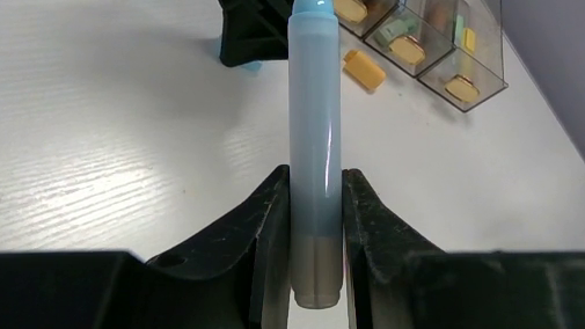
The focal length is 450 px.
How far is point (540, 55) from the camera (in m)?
0.740
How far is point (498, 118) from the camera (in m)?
0.587
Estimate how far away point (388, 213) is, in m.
0.100
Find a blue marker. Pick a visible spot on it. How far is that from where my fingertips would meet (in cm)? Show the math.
Where the fingertips would meet: pixel (319, 176), depth ~ 14.9 cm
Blue marker: pixel (316, 271), depth ~ 4.0 cm
Forward = object depth - fingertip depth = 4.0 - 14.9 = -10.9 cm
Right of the fingertips ~ 0.4 cm
Down from the fingertips ~ -0.3 cm
Distance = sqrt(forward**2 + right**2 + down**2) = sqrt((-10.9)**2 + 0.4**2 + (-0.3)**2) = 10.9 cm
